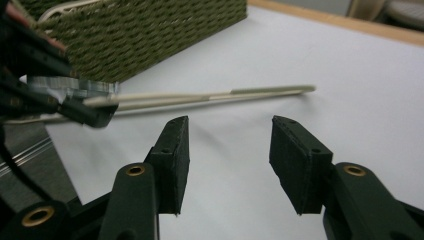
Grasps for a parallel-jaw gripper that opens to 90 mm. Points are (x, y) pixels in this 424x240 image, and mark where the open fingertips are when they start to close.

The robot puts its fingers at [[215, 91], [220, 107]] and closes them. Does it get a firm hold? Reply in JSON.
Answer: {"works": true}

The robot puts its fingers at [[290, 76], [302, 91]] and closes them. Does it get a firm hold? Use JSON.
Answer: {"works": false, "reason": "off_balance"}

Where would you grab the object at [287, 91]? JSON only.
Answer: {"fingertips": [[206, 91], [207, 111]]}

